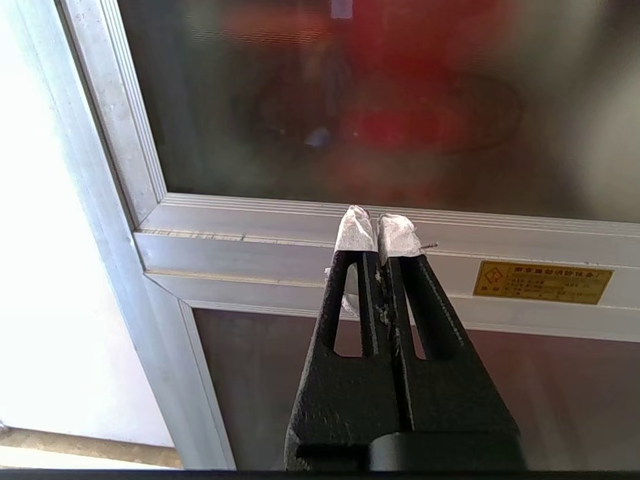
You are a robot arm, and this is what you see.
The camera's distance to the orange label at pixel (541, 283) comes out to 12.3 inches.
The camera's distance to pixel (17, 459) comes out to 42.0 inches.
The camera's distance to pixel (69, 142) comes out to 11.5 inches.
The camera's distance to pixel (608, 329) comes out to 13.0 inches.
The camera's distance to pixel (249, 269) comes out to 13.4 inches.
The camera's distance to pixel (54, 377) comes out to 34.7 inches.
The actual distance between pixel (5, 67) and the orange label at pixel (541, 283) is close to 23.7 inches.
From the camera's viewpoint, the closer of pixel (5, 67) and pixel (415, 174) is pixel (415, 174).
